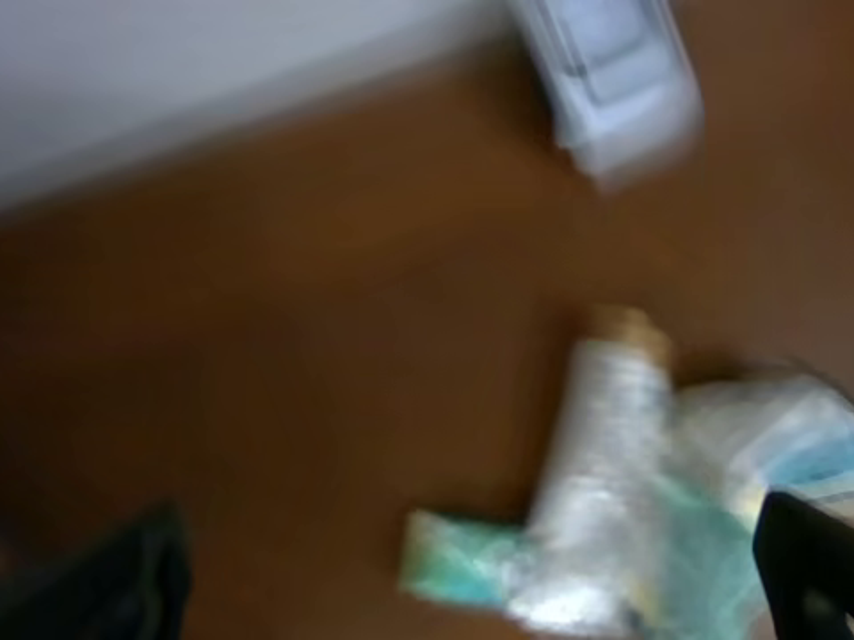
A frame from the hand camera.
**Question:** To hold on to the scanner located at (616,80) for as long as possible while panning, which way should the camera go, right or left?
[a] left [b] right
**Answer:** [b]

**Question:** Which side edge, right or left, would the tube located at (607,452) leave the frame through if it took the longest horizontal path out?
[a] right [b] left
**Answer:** [b]

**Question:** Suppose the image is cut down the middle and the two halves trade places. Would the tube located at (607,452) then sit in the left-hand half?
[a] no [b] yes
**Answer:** [b]

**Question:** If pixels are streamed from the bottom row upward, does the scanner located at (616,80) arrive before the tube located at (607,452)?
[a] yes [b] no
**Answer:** [b]

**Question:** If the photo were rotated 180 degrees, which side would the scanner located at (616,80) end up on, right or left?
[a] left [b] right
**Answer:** [a]

